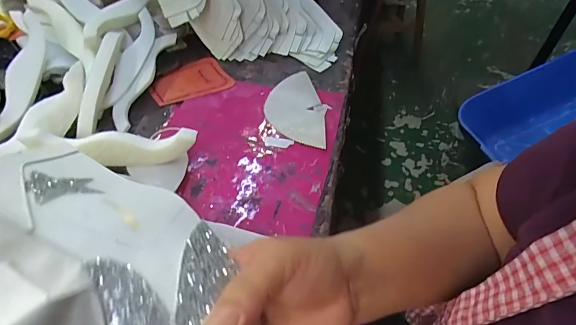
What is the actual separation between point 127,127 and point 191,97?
9.8 centimetres

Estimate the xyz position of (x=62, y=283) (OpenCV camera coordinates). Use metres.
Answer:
(-0.102, 0.054, 0.175)

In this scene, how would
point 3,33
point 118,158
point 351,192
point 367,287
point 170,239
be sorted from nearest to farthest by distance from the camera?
point 170,239
point 367,287
point 118,158
point 3,33
point 351,192

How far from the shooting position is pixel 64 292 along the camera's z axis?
0.168 m

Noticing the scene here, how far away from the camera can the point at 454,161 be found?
1406 mm

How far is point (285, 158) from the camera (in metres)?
0.464

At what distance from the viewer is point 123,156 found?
0.420 m

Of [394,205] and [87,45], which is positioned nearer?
[87,45]

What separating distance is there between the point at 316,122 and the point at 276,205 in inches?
5.50

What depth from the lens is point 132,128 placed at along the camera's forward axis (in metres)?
0.489

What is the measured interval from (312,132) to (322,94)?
7.8 cm

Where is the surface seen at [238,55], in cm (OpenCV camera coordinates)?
(-7.8, -16.7, 60.8)

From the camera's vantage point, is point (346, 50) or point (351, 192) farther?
point (351, 192)

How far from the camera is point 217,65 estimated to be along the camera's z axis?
1.931ft

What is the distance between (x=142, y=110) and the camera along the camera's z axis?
1.676 feet

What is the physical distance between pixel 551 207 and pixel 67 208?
274 millimetres

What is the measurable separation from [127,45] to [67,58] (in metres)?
0.082

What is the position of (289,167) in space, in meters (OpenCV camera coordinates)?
(0.002, 0.006, 0.455)

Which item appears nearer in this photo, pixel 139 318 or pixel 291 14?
pixel 139 318

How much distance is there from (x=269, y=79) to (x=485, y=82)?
4.321 ft

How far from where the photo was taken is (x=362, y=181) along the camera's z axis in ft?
4.337

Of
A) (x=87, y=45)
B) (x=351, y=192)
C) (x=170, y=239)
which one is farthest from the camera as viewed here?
(x=351, y=192)

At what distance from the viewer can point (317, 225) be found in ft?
1.327
